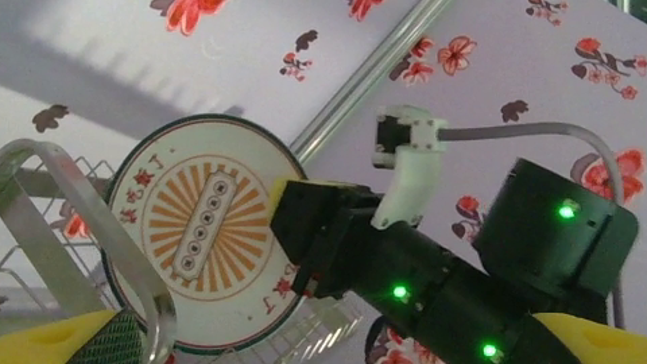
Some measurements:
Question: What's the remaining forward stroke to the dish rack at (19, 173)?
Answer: approximately 27.0 centimetres

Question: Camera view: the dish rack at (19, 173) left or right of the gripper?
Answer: left

